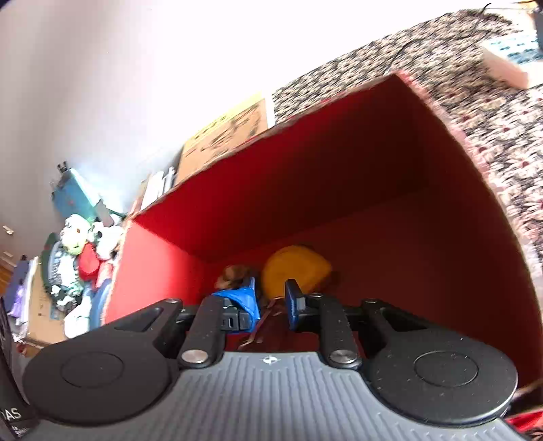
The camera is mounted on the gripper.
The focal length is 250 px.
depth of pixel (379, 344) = 6 cm
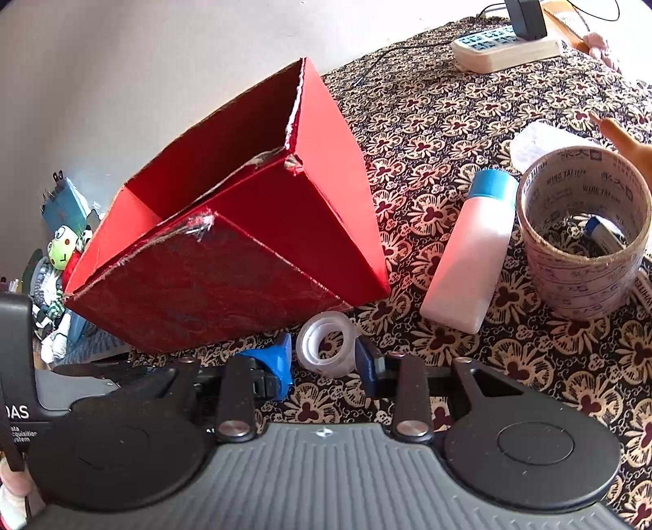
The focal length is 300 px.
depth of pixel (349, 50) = 53 cm
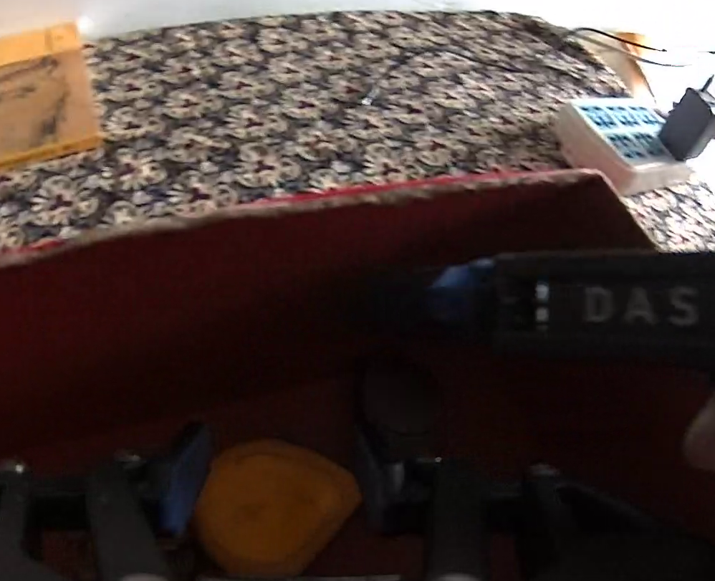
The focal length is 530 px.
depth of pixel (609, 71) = 57 cm
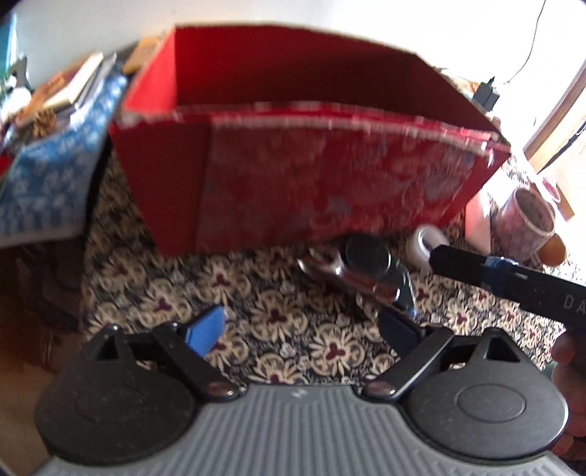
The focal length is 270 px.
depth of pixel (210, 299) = 20 cm
